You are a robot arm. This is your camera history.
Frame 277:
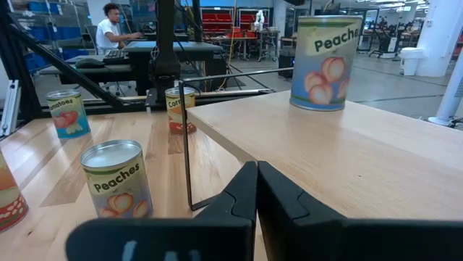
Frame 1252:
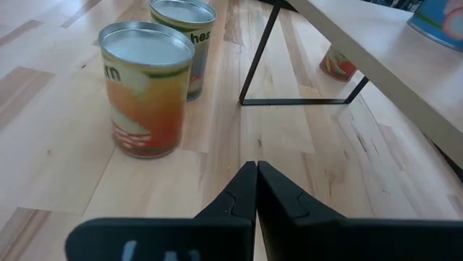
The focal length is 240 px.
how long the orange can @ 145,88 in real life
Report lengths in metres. 0.113 meters
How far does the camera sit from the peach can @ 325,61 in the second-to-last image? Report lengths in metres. 0.242 meters
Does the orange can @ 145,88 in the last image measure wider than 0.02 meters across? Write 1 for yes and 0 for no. 1
